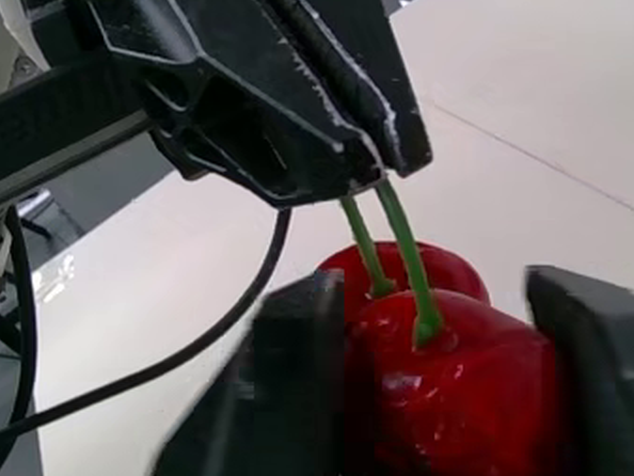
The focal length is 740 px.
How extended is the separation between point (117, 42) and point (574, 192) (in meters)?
0.379

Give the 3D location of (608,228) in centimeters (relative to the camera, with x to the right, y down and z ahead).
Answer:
(16.5, -0.5, 40.2)

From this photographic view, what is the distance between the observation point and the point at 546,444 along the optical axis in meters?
0.073

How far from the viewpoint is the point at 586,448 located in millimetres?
71

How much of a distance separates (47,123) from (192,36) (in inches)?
1.64

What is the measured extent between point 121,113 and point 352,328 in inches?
2.20

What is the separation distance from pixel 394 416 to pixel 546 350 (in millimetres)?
18

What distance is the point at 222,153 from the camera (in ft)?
0.359

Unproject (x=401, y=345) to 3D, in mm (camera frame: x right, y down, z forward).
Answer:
(10, 12, 82)

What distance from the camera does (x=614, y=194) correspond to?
41.9 cm

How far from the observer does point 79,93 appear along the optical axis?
0.118m

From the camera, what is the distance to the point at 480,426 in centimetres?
7.3

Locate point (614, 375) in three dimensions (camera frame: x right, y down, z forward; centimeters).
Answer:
(2.7, 1.3, 6.5)

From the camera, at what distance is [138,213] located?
0.712 meters

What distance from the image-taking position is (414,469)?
74 mm

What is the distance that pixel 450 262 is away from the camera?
0.091 metres
